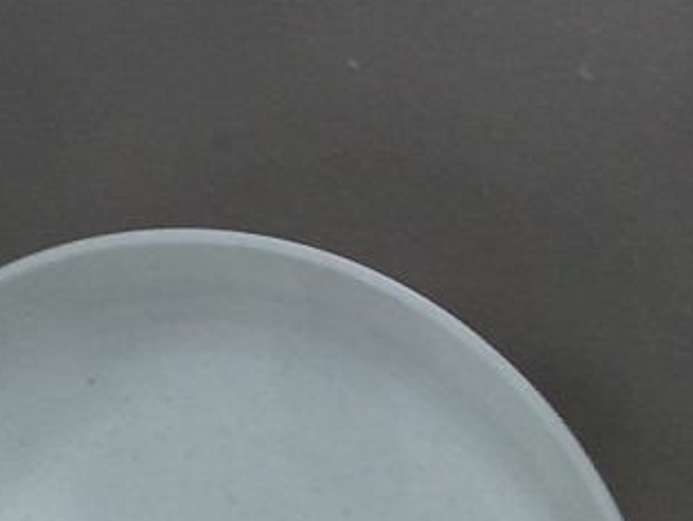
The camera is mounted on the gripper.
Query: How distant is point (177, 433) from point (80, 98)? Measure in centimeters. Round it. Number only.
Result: 8
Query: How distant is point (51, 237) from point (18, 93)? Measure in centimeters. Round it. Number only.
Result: 4
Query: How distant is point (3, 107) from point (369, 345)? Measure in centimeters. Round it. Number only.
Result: 11
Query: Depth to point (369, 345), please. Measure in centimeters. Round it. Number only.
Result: 22
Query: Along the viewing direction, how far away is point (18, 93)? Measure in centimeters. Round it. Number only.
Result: 25
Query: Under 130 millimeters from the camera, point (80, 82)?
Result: no
